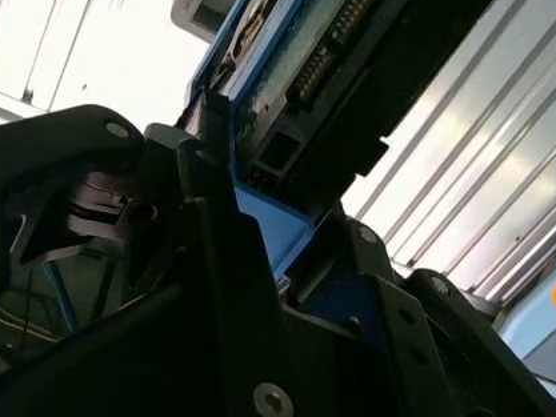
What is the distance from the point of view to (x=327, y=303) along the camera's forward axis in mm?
122

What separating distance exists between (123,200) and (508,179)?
470mm

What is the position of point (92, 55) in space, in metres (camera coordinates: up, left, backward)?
(0.125, 0.151, -0.411)

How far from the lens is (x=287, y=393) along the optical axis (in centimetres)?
7.2

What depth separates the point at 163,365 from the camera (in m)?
0.074

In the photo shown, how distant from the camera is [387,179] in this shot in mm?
500

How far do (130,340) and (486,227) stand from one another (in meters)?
0.519

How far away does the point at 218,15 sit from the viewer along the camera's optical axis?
387 mm

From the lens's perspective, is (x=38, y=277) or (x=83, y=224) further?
(x=38, y=277)

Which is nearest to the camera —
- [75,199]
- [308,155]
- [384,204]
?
[75,199]

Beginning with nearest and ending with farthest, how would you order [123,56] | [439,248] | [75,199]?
[75,199] < [123,56] < [439,248]

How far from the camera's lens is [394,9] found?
0.113 metres

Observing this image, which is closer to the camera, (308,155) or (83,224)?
(83,224)

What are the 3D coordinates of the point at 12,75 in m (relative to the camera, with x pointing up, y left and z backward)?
(0.110, 0.220, -0.412)

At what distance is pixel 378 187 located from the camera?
504mm

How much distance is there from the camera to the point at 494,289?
58.5 centimetres

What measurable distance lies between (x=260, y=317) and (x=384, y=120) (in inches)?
2.48

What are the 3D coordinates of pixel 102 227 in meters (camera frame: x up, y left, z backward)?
(-0.004, 0.037, -0.109)

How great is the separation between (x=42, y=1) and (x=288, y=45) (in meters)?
0.327

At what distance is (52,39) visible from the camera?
1.313ft

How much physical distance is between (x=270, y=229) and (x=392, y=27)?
5.5 cm

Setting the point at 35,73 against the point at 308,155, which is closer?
the point at 308,155

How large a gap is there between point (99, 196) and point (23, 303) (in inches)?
64.60
